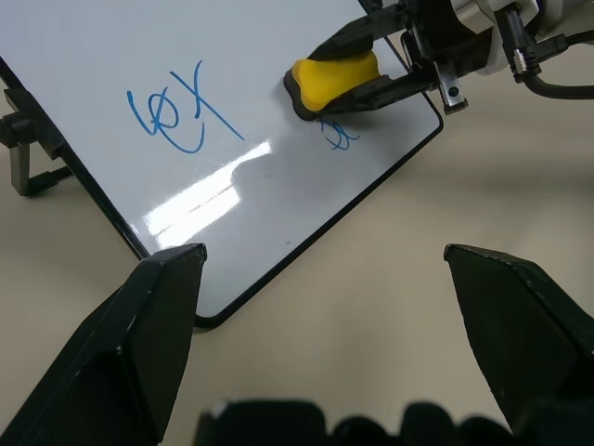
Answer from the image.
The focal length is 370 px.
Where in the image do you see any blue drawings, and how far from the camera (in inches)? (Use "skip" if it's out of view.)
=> column 174, row 115, 7.9 in
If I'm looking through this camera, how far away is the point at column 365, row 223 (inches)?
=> 9.5 in.
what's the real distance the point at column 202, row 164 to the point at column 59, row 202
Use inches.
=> 4.7 in.
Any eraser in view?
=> Yes.
